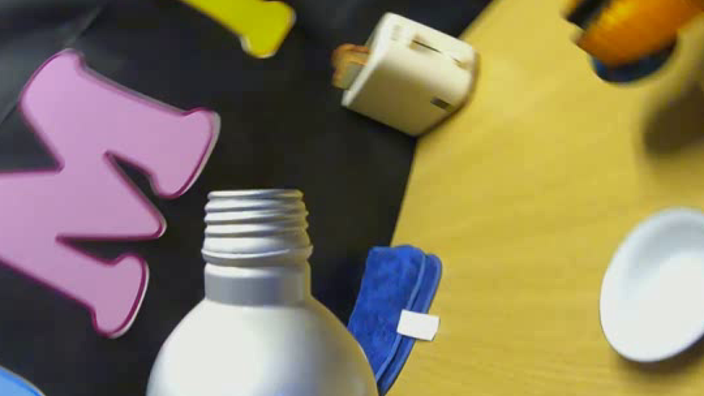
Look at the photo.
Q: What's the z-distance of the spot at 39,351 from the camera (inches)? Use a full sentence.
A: From the viewpoint of this photo, the spot at 39,351 is 14.2 in away.
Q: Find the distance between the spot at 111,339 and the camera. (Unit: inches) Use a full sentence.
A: The camera's distance to the spot at 111,339 comes out to 16.0 in.
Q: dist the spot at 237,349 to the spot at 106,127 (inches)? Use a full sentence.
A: The Euclidean distance from the spot at 237,349 to the spot at 106,127 measures 20.4 in.
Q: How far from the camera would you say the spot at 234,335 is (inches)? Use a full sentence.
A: The spot at 234,335 appears at a camera distance of 3.4 in.
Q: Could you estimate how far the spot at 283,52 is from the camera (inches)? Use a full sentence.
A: The spot at 283,52 is at a depth of 25.3 in.
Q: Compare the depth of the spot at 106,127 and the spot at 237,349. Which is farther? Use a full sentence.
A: Comparing how far the spot at 106,127 and the spot at 237,349 are from the camera, the farther is the spot at 106,127.
